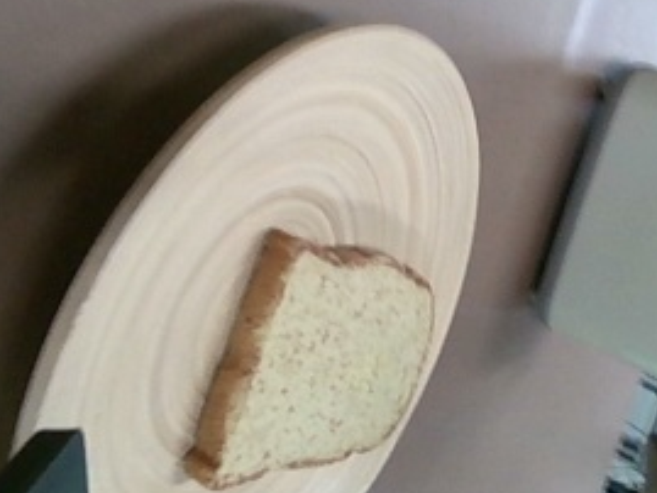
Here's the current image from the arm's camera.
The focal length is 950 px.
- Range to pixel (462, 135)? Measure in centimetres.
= 51
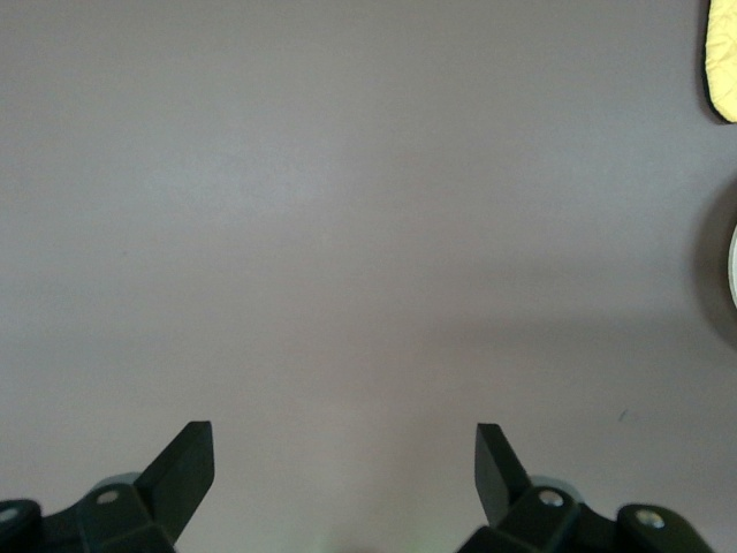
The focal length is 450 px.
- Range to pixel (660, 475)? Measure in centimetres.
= 65
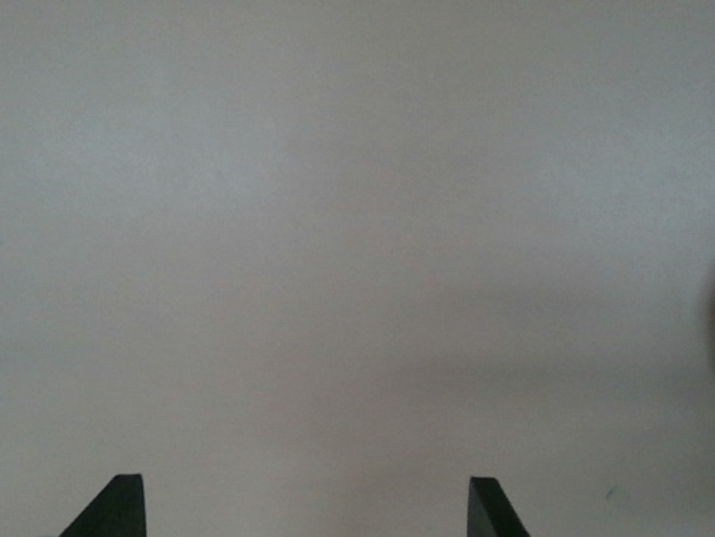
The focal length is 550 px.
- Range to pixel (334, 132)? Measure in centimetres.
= 59
